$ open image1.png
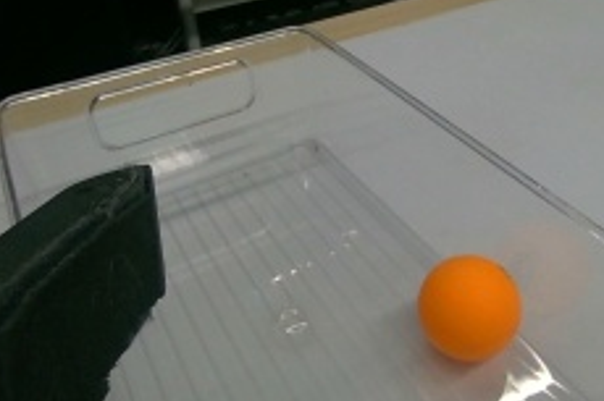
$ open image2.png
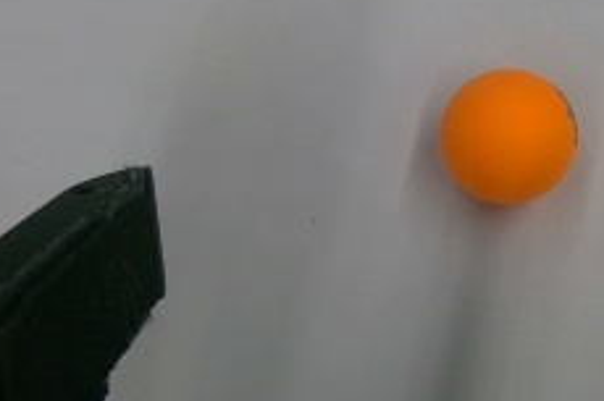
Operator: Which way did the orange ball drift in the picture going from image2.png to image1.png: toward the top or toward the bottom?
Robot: toward the bottom
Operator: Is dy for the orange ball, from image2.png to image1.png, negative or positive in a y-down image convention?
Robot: positive
